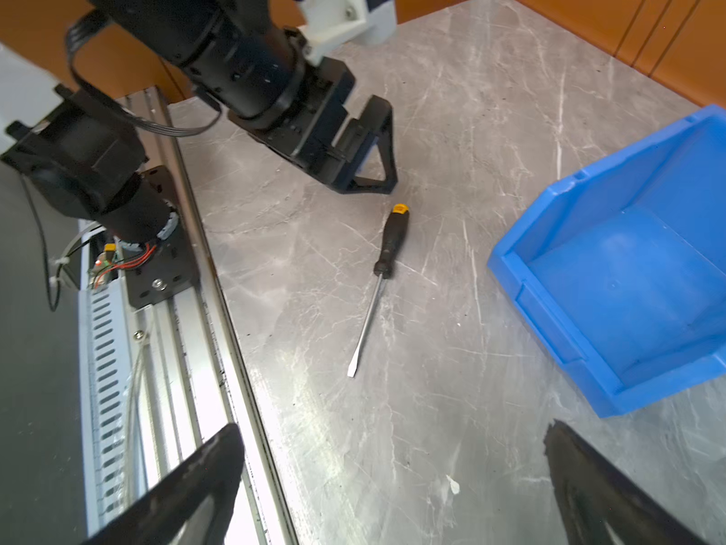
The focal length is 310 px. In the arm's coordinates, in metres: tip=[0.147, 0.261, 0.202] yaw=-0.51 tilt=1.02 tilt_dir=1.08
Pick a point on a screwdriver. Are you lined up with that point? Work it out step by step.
Screwdriver: pixel (396, 222)
Where the gripper would land, going straight down: (401, 454)
Offset right in the picture ≈ 0.000 m
Offset up in the picture ≈ 0.211 m
Picture right, in the arm's axes = (cos(yaw), sin(yaw)) = (cos(-0.51), sin(-0.51)) = (0.873, -0.488)
Picture up, in the arm's axes = (-sin(yaw), cos(yaw)) = (0.488, 0.873)
Move = offset right × picture right + offset up × picture up = 0.000 × (0.873, -0.488) + 0.211 × (0.488, 0.873) = (0.103, 0.184) m
Goal = tip + move = (0.147, 0.261) + (0.103, 0.184) = (0.250, 0.445) m
Distance to move = √(0.103² + 0.184²) = 0.211 m
Lined up (within 0.02 m)? 0.211 ≥ 0.02, so no
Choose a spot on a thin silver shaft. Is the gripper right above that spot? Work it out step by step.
Thin silver shaft: pixel (372, 305)
Where the gripper would land, going straight down: (401, 454)
Offset right in the picture ≈ -0.027 m
Offset up in the picture ≈ 0.125 m
Picture right, in the arm's axes = (cos(yaw), sin(yaw)) = (cos(-0.51), sin(-0.51)) = (0.873, -0.488)
Picture up, in the arm's axes = (-sin(yaw), cos(yaw)) = (0.488, 0.873)
Move = offset right × picture right + offset up × picture up = -0.027 × (0.873, -0.488) + 0.125 × (0.488, 0.873) = (0.037, 0.122) m
Goal = tip + move = (0.147, 0.261) + (0.037, 0.122) = (0.184, 0.383) m
Distance to move = √(0.037² + 0.122²) = 0.127 m
Lined up (within 0.02 m)? 0.127 ≥ 0.02, so no
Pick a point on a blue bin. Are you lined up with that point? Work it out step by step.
Blue bin: pixel (665, 258)
Where the gripper would land, going straight down: (401, 454)
Offset right in the picture ≈ 0.293 m
Offset up in the picture ≈ 0.170 m
Picture right, in the arm's axes = (cos(yaw), sin(yaw)) = (cos(-0.51), sin(-0.51)) = (0.873, -0.488)
Picture up, in the arm's axes = (-sin(yaw), cos(yaw)) = (0.488, 0.873)
Move = offset right × picture right + offset up × picture up = 0.293 × (0.873, -0.488) + 0.170 × (0.488, 0.873) = (0.339, 0.005) m
Goal = tip + move = (0.147, 0.261) + (0.339, 0.005) = (0.486, 0.266) m
Distance to move = √(0.339² + 0.005²) = 0.339 m
Lined up (within 0.02 m)? 0.339 ≥ 0.02, so no
